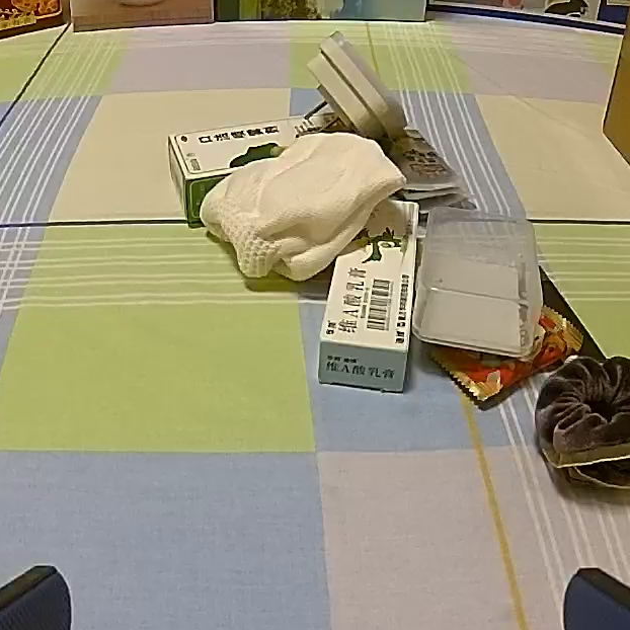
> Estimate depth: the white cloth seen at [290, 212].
36.3 cm
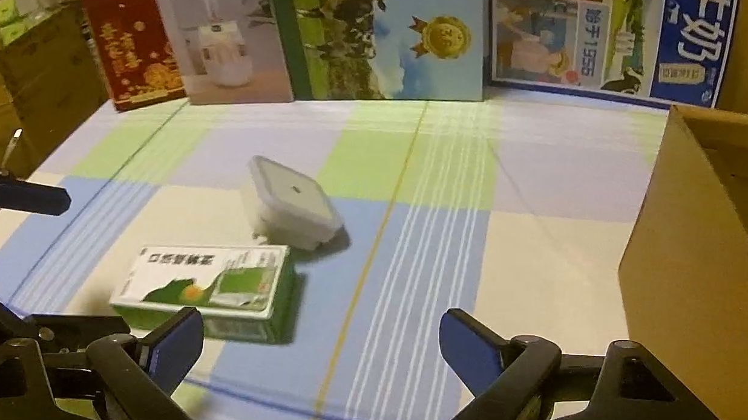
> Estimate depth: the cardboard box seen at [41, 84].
99.5 cm
